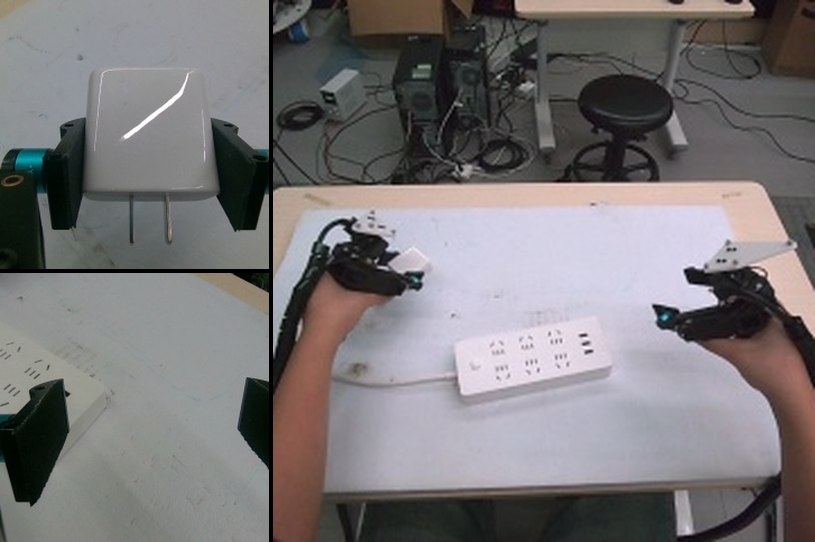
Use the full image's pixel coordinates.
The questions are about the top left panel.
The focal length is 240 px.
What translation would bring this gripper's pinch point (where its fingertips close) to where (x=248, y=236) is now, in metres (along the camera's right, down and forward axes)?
(0.066, 0.056, 0.040)

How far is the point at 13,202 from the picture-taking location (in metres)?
0.06

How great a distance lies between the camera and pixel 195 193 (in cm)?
8.8

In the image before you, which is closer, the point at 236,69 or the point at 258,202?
the point at 258,202

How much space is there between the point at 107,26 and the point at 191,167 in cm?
19.7

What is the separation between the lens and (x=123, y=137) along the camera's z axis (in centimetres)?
9.3

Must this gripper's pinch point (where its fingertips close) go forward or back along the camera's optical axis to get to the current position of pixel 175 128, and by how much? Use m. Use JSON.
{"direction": "back", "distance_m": 0.019}

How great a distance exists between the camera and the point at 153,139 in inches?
3.65

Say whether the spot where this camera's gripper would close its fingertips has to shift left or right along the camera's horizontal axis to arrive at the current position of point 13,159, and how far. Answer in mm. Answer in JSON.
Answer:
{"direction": "left", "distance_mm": 46}

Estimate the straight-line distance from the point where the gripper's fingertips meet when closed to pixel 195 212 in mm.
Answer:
72

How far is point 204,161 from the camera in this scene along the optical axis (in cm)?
9.0

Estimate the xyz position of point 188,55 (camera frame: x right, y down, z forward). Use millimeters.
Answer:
(48, -71, 220)

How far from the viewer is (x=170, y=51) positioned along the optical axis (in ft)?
0.73

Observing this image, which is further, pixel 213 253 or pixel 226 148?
pixel 213 253

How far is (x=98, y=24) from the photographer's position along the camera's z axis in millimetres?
241

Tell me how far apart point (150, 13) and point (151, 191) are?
0.21 metres

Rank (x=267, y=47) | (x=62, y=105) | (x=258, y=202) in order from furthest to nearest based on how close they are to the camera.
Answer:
(x=267, y=47) → (x=62, y=105) → (x=258, y=202)

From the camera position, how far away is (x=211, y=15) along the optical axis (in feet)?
0.80

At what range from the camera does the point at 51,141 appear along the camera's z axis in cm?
18.4

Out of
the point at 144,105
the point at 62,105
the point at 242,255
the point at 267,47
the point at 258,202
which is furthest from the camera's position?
the point at 267,47

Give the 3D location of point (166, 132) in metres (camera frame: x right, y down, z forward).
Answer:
(0.012, -0.001, 0.094)

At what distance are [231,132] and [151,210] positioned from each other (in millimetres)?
88

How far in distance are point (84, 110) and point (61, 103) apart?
0.02 meters

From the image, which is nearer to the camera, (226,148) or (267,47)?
(226,148)

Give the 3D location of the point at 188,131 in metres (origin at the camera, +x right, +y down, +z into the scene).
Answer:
(0.021, -0.001, 0.094)

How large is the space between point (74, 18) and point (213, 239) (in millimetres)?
233

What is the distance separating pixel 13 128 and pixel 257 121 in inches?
7.52
